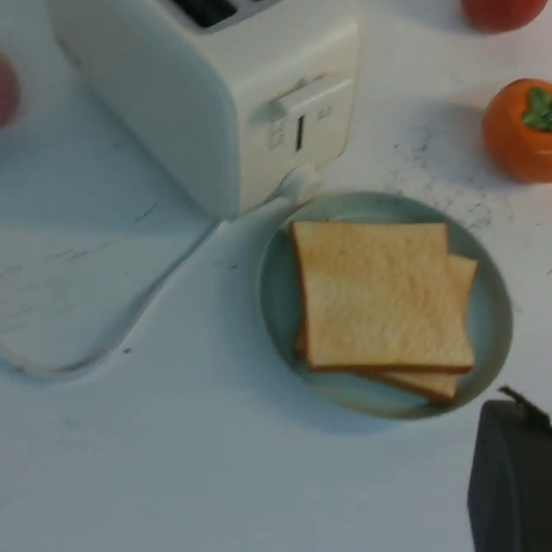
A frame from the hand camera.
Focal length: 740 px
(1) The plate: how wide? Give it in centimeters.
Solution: 18.0 centimeters.
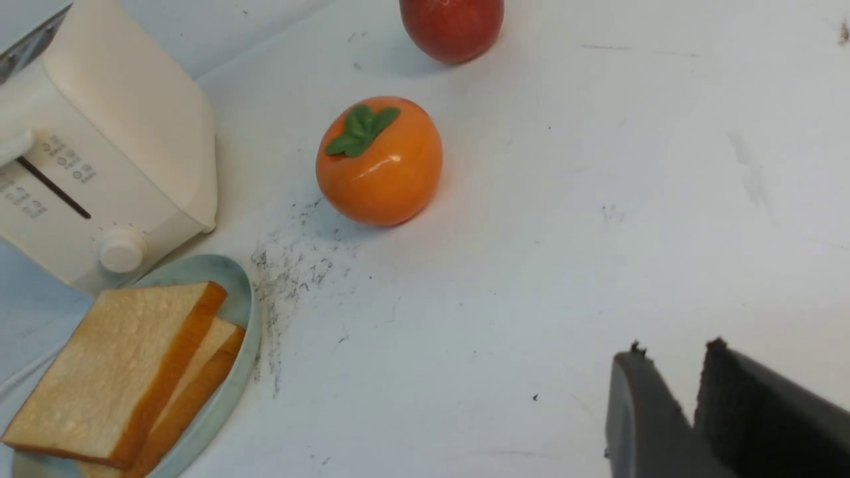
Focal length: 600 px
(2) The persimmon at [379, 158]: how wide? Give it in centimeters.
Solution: 8.1 centimeters.
